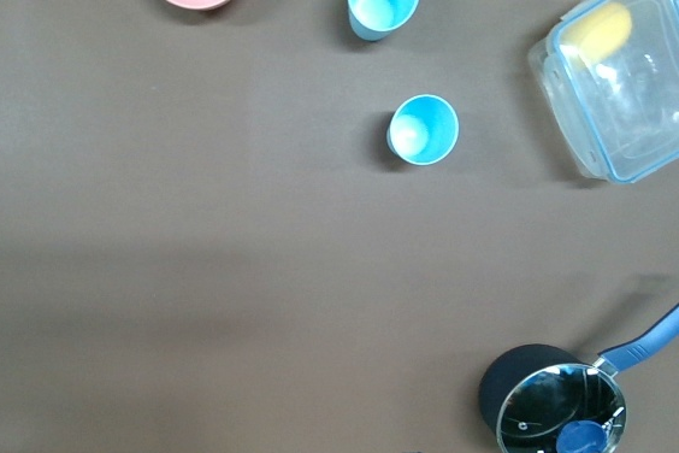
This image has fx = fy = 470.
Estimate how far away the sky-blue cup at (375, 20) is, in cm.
54.3
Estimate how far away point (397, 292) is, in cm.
65.7
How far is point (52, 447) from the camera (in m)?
0.725
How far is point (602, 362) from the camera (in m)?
0.602
